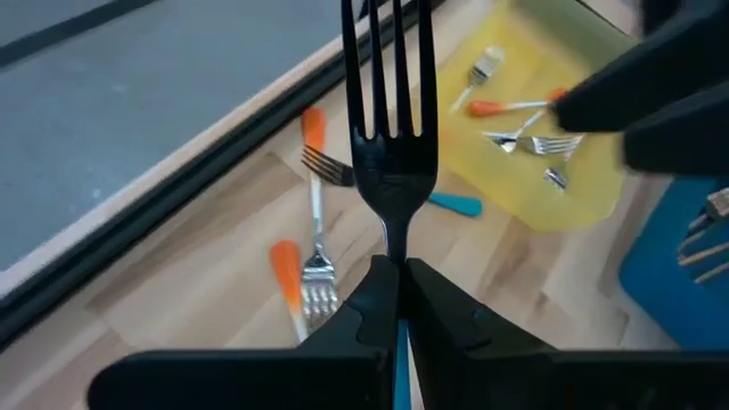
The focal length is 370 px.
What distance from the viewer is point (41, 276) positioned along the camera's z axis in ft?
0.76

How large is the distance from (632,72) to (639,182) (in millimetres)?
378

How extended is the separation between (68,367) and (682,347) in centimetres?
49.8

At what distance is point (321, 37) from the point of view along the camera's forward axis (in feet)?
4.96

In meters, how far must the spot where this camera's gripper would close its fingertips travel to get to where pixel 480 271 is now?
0.24

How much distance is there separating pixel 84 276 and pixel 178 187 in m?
0.08

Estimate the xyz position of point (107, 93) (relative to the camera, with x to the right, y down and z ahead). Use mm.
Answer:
(-849, -374, 1194)

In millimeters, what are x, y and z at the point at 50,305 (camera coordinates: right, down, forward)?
(-204, 63, 235)

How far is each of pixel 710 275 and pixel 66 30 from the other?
5.795ft

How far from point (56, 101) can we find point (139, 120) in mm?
244

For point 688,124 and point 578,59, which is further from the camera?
point 578,59

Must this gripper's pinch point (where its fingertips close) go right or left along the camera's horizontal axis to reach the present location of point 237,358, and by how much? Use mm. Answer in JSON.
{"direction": "left", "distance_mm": 22}

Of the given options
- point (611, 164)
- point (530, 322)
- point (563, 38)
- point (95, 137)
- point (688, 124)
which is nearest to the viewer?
point (688, 124)

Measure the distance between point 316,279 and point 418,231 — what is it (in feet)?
0.33

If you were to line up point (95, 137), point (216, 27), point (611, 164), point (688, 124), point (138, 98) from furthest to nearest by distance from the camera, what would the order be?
1. point (216, 27)
2. point (138, 98)
3. point (95, 137)
4. point (611, 164)
5. point (688, 124)

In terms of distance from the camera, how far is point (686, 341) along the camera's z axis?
13.23 inches

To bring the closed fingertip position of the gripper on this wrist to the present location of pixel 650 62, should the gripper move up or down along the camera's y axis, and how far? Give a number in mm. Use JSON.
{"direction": "up", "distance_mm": 66}

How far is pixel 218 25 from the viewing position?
4.623ft

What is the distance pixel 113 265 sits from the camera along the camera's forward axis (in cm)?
25.6

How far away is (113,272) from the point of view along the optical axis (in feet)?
0.83

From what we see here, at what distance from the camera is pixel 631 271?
13.51 inches

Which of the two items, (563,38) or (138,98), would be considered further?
(138,98)

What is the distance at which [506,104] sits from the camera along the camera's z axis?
1.337ft

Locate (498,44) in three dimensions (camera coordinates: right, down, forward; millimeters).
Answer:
(159, -199, 447)

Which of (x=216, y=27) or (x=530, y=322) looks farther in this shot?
(x=216, y=27)

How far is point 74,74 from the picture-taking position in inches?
46.95

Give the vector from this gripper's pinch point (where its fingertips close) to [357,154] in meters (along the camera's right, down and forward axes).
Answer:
(-0.013, -0.034, -0.004)
